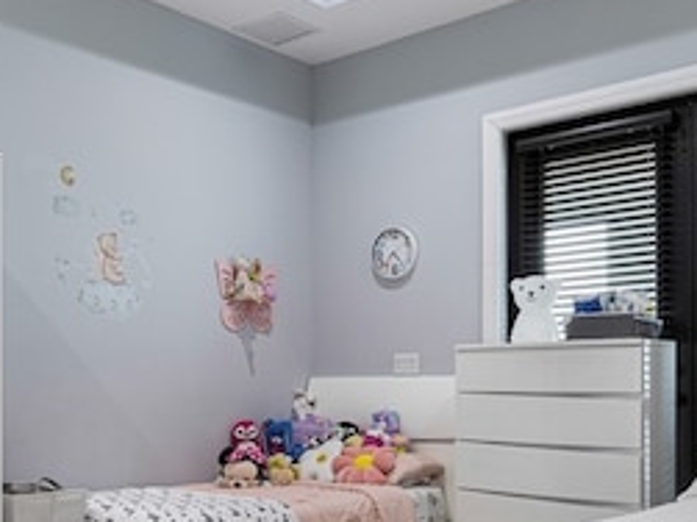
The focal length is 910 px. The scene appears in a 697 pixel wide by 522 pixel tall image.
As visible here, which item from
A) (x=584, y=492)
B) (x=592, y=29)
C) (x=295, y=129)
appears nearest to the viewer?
(x=584, y=492)

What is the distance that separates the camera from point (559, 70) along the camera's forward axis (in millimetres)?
4564

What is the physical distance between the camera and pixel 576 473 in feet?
12.5

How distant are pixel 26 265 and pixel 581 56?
2.70m

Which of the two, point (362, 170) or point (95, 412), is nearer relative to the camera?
point (95, 412)

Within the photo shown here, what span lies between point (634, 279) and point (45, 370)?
8.85 feet

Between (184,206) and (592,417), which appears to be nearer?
(592,417)

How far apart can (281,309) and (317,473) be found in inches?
42.8

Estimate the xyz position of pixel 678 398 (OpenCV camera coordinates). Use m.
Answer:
(1.44, 0.62, 4.10)

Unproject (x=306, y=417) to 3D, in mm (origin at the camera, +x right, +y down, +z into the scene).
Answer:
(-230, 848, 4839)

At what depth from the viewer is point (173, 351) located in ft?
14.7

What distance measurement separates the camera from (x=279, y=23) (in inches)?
192

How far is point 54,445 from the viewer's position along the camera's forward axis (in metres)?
3.88

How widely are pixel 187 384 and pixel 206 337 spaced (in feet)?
0.91

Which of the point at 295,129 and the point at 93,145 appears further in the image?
the point at 295,129

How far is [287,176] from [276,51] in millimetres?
687

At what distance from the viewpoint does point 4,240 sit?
378 centimetres

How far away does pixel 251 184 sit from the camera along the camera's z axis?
5053mm

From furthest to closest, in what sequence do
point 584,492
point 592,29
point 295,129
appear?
point 295,129 > point 592,29 > point 584,492

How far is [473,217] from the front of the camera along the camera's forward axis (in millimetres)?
4757

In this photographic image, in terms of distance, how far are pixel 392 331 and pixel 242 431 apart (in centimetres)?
99

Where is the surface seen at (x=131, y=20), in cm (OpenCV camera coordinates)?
(-105, -114, 450)

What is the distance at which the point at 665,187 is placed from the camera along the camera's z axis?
14.1 ft
